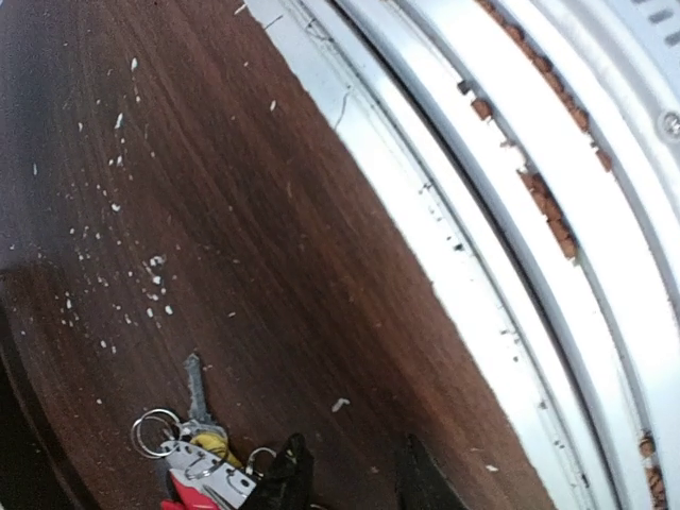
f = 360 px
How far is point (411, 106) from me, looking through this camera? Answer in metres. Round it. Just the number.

0.12

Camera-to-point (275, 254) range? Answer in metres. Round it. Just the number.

0.13

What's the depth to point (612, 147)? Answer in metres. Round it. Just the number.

0.10

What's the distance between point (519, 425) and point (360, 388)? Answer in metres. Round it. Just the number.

0.06

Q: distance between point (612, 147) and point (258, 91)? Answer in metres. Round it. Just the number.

0.13

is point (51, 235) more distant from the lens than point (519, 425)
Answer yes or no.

yes

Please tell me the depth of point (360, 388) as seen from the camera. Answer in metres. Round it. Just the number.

0.13

